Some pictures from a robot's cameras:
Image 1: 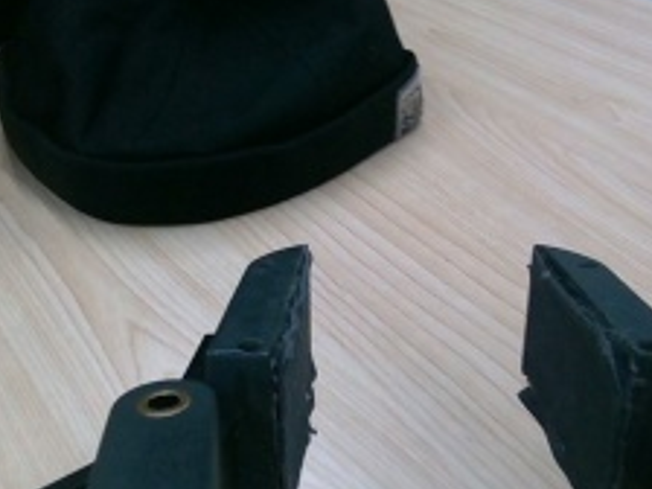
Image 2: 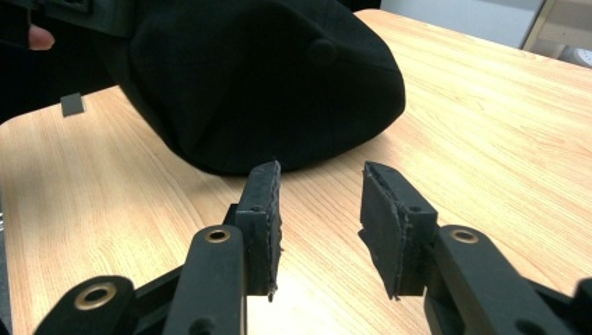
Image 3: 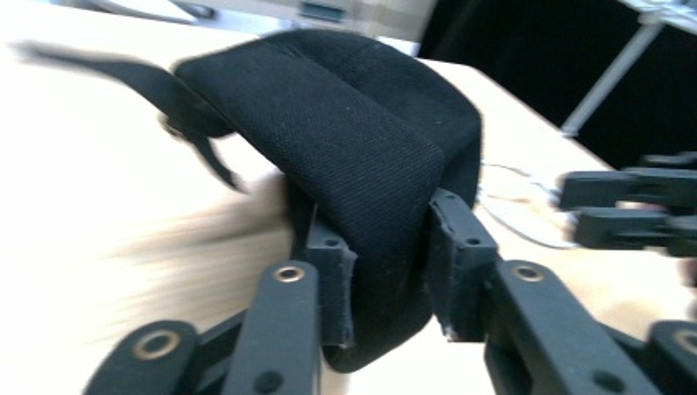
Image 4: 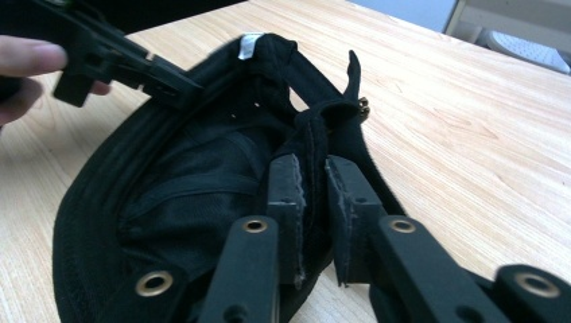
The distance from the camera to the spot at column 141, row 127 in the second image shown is 309 mm.
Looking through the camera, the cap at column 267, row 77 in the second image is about 210 mm away.
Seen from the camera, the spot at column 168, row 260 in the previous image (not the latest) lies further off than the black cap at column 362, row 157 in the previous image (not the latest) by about 122 mm.
